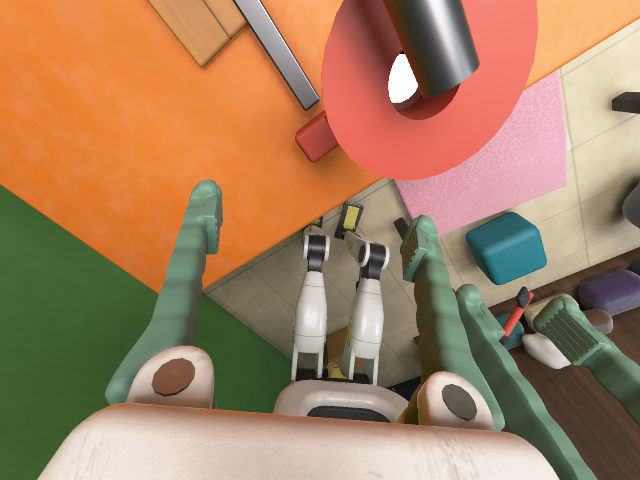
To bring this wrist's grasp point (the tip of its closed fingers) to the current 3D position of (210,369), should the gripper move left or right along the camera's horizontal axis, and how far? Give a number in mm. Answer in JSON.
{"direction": "left", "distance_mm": 27}

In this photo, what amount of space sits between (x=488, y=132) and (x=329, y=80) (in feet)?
0.49

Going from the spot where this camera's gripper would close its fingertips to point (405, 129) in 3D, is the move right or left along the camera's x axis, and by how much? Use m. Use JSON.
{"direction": "right", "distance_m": 0.079}

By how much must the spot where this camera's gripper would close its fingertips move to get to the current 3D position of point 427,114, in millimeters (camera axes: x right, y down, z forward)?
(101, -101, 59)

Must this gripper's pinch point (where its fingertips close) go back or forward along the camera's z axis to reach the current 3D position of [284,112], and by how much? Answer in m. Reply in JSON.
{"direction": "forward", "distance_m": 0.291}

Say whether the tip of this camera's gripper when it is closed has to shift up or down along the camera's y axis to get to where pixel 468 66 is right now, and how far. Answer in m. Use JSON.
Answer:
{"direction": "up", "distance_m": 0.089}

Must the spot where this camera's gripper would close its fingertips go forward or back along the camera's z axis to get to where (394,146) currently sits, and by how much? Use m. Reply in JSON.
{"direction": "forward", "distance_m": 0.061}

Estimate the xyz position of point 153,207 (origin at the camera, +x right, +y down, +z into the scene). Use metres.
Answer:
(-0.369, -0.072, 0.565)

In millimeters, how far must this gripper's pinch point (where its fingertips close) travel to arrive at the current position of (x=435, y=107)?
164

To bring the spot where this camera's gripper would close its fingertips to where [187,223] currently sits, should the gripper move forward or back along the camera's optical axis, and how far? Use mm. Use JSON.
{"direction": "back", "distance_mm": 51}

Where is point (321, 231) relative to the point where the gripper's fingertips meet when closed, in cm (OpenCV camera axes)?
(0.8, -2.0, 86.9)

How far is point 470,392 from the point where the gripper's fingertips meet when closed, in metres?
0.13

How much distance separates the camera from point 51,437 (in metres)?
0.84

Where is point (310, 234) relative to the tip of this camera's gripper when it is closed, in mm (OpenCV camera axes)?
(-32, -5, 724)

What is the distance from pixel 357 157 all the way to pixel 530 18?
15.7cm

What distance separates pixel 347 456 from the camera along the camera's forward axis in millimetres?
48

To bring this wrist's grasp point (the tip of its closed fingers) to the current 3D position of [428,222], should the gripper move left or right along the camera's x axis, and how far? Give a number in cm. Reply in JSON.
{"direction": "right", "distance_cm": 7.2}

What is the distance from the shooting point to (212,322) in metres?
1.62

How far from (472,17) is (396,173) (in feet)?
0.40

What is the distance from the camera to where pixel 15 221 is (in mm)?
1046
